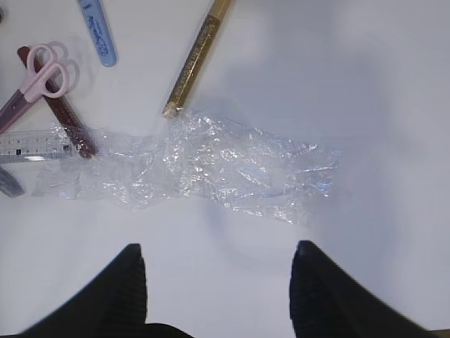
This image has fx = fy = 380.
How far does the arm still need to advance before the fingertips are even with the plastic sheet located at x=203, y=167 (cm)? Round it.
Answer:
~23 centimeters.
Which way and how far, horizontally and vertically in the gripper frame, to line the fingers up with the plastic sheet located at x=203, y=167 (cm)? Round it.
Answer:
Left: 1 centimeter; down: 7 centimeters.
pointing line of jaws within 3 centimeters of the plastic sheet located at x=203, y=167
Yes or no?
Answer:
No.
